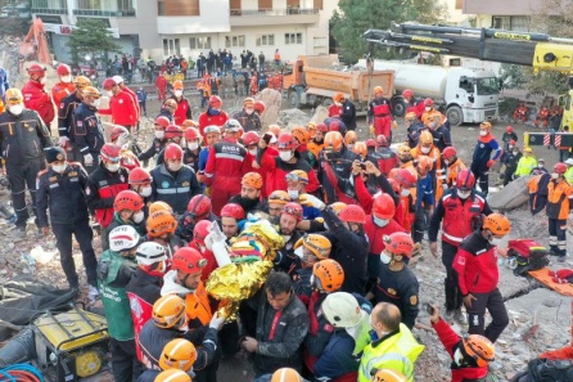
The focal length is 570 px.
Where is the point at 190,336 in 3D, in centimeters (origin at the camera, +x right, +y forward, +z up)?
(-74, 451, -113)

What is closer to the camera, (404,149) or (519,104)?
(404,149)

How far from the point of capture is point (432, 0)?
36.5 metres

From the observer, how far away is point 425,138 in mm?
10012

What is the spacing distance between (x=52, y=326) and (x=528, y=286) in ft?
23.6

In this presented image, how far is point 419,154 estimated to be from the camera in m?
10.2

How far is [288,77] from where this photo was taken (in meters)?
26.7

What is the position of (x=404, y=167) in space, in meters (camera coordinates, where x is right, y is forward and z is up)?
(1.78, 8.60, 0.35)

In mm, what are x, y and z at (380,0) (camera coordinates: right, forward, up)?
(5623, 33998, 11302)

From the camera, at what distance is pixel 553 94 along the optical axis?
77.6ft

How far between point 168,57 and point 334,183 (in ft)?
101

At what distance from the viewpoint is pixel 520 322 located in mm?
7893

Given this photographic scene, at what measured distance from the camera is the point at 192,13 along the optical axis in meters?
36.3

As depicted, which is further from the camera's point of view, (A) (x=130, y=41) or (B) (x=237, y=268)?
(A) (x=130, y=41)

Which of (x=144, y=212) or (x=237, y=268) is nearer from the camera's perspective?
(x=237, y=268)

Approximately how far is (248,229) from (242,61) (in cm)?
3092

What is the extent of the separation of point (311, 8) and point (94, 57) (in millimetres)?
18110

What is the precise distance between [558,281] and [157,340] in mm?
7450

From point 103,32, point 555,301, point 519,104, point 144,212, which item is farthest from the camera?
point 103,32

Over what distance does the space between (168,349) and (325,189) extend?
14.7 ft

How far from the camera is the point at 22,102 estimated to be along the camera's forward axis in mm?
8990

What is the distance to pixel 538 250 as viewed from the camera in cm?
968

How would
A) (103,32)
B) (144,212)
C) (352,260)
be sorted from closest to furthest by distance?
(352,260), (144,212), (103,32)
